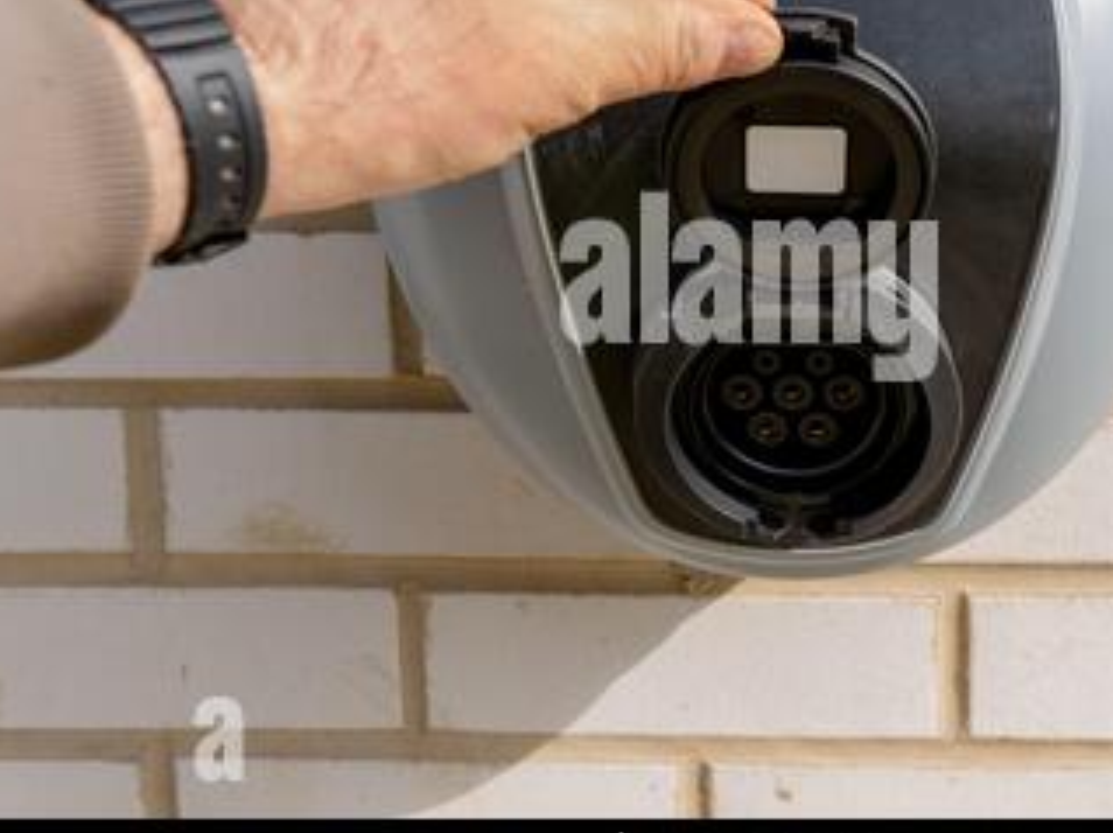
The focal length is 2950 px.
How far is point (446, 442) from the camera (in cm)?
110.4
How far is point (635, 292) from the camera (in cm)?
89.9
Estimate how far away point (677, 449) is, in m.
0.92
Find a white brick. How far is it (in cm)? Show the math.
Pixel: (684, 666)
Opposite edges: (428, 663), (932, 670)
Size in pixels = √((932 - 428)² + (670 - 663)²) = 504 px
True size ≈ 19.1 cm
Distance from the camera = focal length · true size / size in pixels = 2950 · 19.1 / 504 = 111.8 cm
